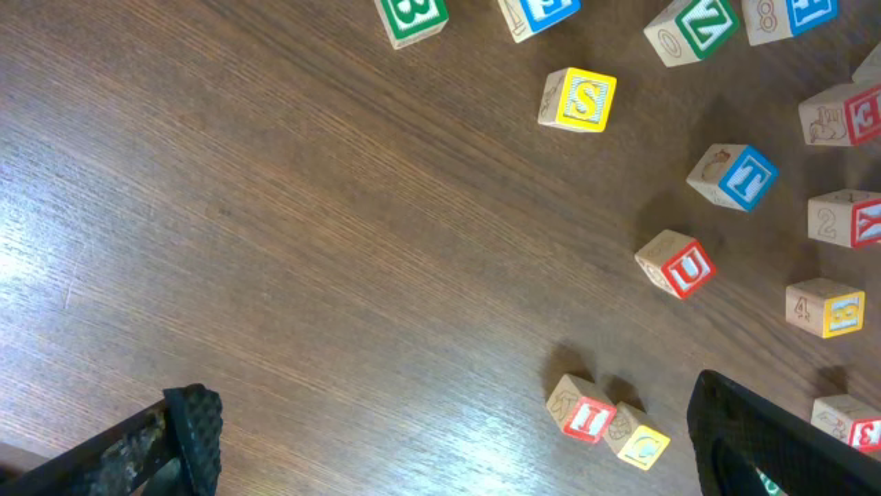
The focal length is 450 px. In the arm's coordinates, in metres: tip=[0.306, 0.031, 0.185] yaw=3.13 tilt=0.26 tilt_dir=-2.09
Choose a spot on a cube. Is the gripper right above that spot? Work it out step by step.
Cube: pixel (580, 90)
Where the gripper would land: (399, 231)
Error right in the image ≈ 0.098 m
Error up in the image ≈ 0.085 m
Image right, in the arm's axes = (cos(yaw), sin(yaw)) = (cos(3.13), sin(3.13)) = (-1.000, 0.012)
Image up, in the arm's axes = (-sin(yaw), cos(yaw)) = (-0.012, -1.000)
Move = error right × image right + error up × image up = 0.098 × (-1.000, 0.012) + 0.085 × (-0.012, -1.000) = (-0.099, -0.084) m
New position = tip + move = (0.306, 0.031) + (-0.099, -0.084) = (0.207, -0.053) m
Distance to move = √((-0.099)² + (-0.084)²) = 0.130 m
Lined up (within 0.02 m)? 0.130 ≥ 0.02, so no
